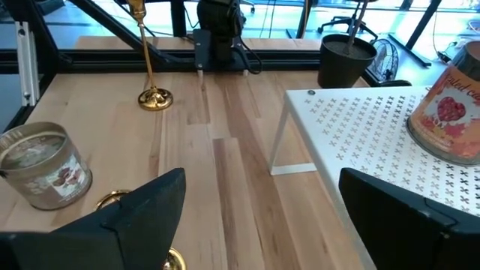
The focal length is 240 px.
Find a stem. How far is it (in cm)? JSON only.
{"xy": [347, 49], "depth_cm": 53.2}
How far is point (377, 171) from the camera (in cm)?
21.3
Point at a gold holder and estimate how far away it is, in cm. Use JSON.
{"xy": [155, 97], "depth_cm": 47.6}
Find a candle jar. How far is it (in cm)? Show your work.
Pixel: (43, 169)
Opposite edges: (17, 128), (65, 206)
Apparent span = √((65 − 17)² + (206 − 128)²) = 92 px
Physical span ≈ 11.2 cm
Distance from the camera = focal length × physical span ÷ apparent span = 240 × 11.2 ÷ 92 = 29.2 cm
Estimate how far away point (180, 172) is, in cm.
10.0
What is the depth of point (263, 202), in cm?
35.2
